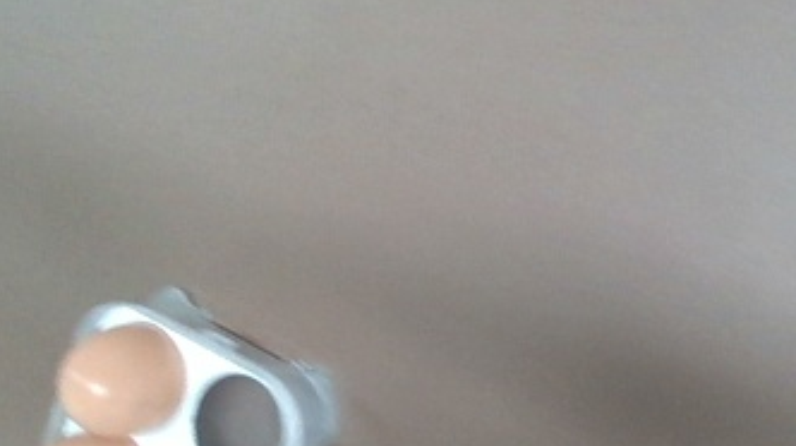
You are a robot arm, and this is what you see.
Would a 0.02m slot accommodate the brown egg at (123,375) widthwise? Write 1 for yes and 0 for no. 0
distance from camera to the brown egg at (123,375)? 0.326m
